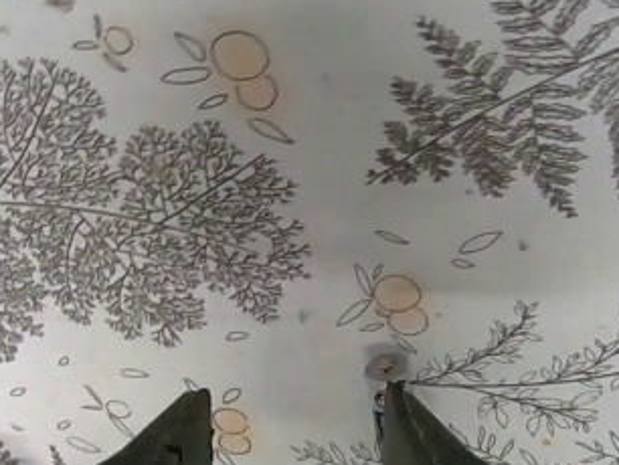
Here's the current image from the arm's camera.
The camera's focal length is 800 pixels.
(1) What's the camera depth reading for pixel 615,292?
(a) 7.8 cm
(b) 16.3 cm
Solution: b
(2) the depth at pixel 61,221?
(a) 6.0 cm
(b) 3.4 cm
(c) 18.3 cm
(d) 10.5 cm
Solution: c
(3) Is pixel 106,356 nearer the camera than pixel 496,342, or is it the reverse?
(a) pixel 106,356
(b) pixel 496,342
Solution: b
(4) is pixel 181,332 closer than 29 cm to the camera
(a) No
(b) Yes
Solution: b
